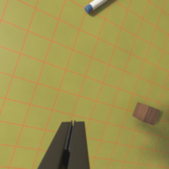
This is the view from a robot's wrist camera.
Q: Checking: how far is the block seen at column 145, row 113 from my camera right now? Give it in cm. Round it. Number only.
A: 19
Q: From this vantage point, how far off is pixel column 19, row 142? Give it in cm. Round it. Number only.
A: 18
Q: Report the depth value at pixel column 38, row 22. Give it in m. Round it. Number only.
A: 0.17
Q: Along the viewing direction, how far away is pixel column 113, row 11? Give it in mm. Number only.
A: 191
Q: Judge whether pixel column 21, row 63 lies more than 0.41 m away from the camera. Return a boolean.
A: False
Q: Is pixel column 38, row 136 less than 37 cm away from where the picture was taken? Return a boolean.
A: True
